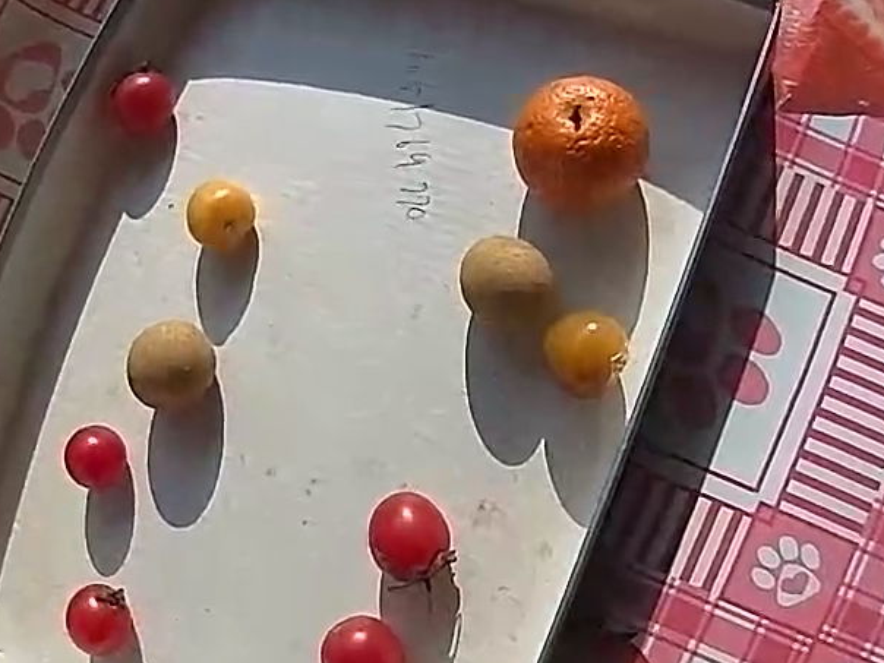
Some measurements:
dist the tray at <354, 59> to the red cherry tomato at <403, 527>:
0.153 m
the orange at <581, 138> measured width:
0.036 m
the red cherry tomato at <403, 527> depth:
0.233 m
